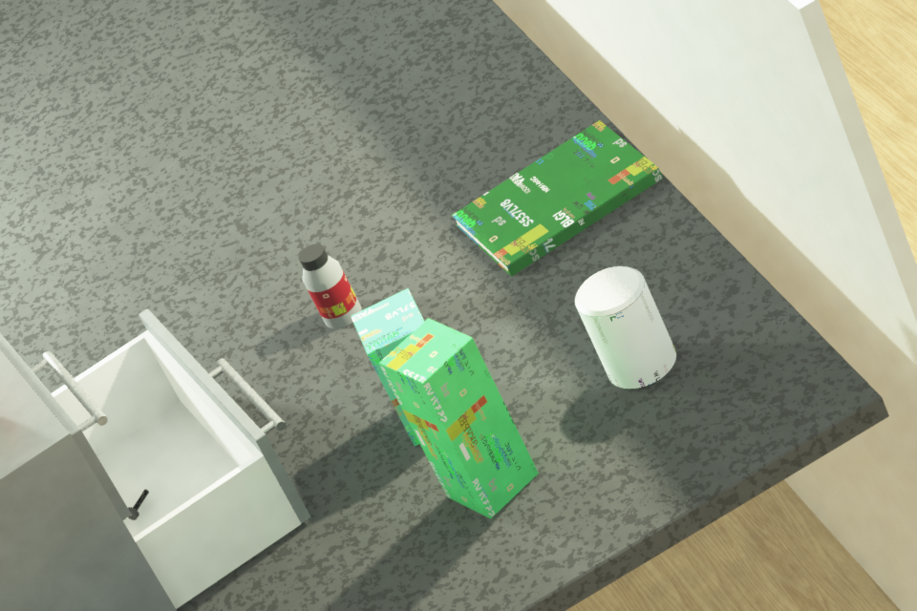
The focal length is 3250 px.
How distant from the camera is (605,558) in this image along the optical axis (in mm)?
3141

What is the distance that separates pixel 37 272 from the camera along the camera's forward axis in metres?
3.889

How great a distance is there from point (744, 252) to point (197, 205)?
66.2 cm

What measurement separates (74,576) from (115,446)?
350mm

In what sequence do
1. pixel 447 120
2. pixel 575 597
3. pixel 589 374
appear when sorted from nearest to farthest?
pixel 575 597 < pixel 589 374 < pixel 447 120

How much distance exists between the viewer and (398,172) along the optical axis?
3.768m

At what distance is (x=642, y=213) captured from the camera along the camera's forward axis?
11.602 ft

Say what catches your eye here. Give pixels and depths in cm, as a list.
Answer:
- can (626, 327): 325.9 cm
- box (458, 417): 317.9 cm

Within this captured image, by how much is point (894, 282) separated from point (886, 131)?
64.69 inches

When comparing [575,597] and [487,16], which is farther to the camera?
[487,16]

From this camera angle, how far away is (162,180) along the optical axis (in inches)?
155.14

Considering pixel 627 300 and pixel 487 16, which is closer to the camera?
pixel 627 300

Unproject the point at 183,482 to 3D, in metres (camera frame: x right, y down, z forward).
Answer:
(-0.292, 0.189, 3.461)

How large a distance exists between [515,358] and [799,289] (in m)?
0.339

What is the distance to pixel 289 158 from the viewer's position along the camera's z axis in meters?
3.876

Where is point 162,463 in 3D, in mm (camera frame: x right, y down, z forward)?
(-318, 170, 3500)

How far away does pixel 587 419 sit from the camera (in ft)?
10.850

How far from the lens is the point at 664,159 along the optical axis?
3.839m
